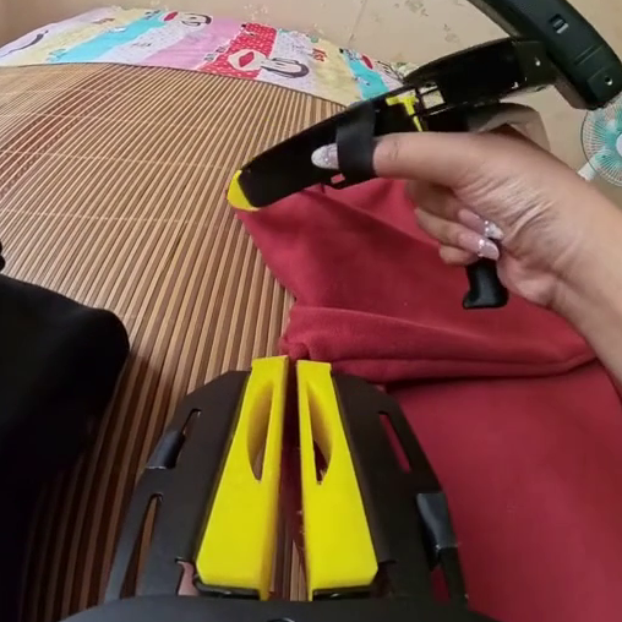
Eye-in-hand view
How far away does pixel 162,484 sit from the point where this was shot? 7.0 cm
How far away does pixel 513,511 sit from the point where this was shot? 18.0 cm
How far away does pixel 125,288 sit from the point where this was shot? 20.2 cm
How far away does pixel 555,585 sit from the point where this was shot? 15.2 cm
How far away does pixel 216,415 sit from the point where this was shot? 9.2 cm
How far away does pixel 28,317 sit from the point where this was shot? 9.7 cm
